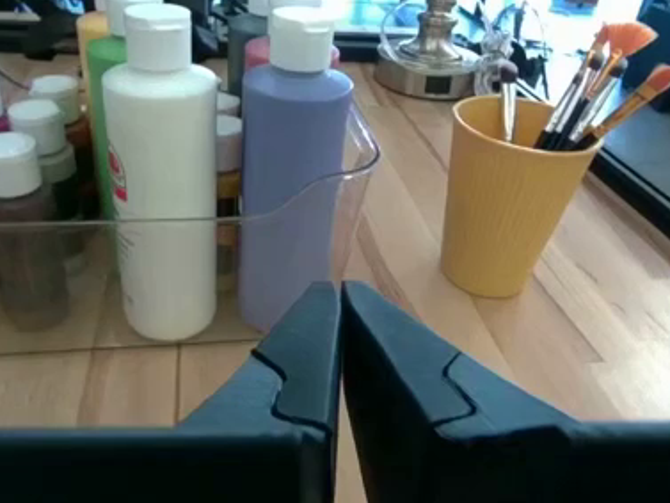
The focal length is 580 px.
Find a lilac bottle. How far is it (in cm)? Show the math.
Position in the image: (295, 93)
Edges: (242, 165), (336, 172)
Apparent span = √((336 - 242)² + (172 - 165)²) = 94 px
True span ≈ 4.3 cm
Distance from the camera = focal length · true span / apparent span = 580 · 4.3 / 94 = 26.5 cm
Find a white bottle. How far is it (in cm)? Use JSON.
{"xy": [159, 89], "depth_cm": 22.9}
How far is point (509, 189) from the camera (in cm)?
30.5
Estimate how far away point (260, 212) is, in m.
0.27
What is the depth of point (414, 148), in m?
0.54
